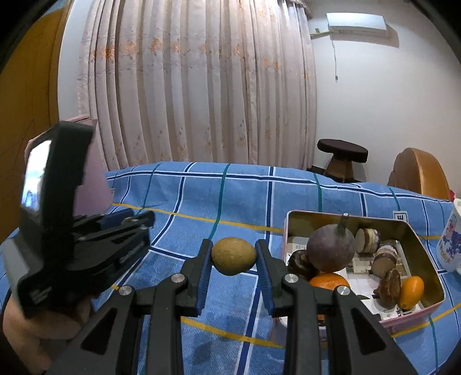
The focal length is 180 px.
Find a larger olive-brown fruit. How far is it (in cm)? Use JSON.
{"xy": [234, 255], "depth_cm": 10.1}
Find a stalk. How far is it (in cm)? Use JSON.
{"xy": [342, 225], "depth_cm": 13.8}
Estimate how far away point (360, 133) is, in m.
1.719
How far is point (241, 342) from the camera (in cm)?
11.7
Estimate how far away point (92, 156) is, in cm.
27.2
